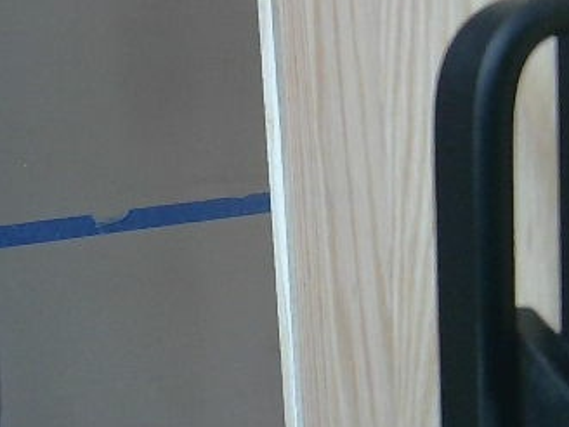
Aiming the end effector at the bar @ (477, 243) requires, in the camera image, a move up.
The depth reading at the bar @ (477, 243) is thirteen centimetres.
